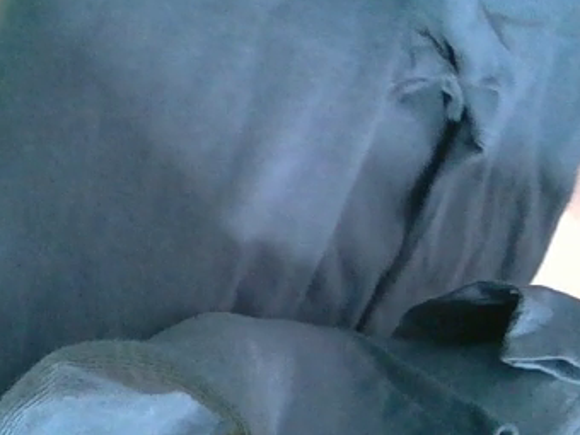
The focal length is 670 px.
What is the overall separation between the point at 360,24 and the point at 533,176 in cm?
11.5

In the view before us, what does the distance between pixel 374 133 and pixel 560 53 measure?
0.094 metres

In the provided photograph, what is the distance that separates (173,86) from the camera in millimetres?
139

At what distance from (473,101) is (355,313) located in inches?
2.89

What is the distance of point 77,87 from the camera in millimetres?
125

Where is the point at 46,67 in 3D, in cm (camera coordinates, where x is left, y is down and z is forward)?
(4.4, -2.7, 12.0)

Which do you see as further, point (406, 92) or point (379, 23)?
point (406, 92)

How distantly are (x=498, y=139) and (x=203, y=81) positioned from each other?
125 millimetres

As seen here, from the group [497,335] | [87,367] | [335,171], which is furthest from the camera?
[497,335]

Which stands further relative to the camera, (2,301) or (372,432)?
(372,432)

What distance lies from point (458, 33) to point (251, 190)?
6.8cm

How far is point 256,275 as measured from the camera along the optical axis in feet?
0.560

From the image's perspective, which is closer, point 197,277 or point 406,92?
point 197,277

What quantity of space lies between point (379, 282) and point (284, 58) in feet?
0.293

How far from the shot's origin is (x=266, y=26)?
0.152 meters

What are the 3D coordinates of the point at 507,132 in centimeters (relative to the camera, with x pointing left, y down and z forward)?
(-7.3, -2.9, 23.3)

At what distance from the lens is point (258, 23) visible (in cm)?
15.1

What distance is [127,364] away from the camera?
112 millimetres

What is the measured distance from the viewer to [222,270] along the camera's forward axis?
161mm

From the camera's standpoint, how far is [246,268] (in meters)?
0.167

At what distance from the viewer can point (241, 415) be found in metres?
0.100

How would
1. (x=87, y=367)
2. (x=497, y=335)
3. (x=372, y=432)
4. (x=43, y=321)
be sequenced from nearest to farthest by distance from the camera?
(x=87, y=367) → (x=43, y=321) → (x=372, y=432) → (x=497, y=335)

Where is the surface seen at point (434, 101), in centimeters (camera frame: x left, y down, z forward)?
(-4.4, -3.5, 20.8)
